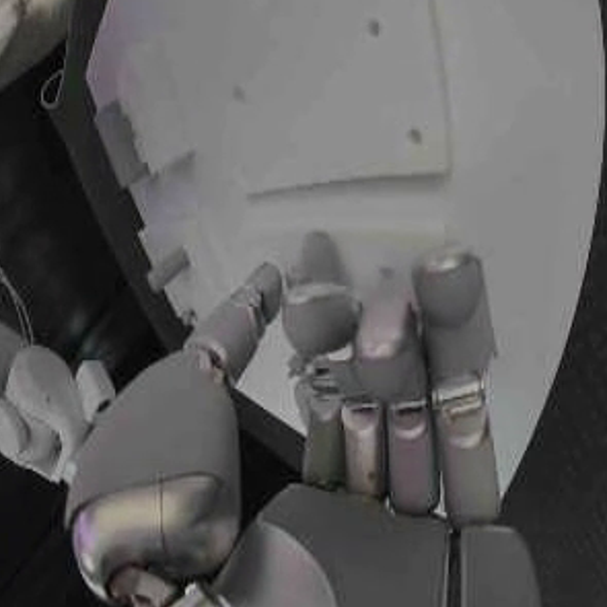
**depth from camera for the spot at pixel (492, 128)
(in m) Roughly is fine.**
0.07 m

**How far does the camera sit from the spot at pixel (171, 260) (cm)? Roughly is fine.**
22 cm

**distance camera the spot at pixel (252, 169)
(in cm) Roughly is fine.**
14 cm

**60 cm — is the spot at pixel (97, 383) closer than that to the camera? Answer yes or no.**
yes

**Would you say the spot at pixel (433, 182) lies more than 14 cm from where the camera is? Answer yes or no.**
no

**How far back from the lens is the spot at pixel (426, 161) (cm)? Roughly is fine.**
8 cm

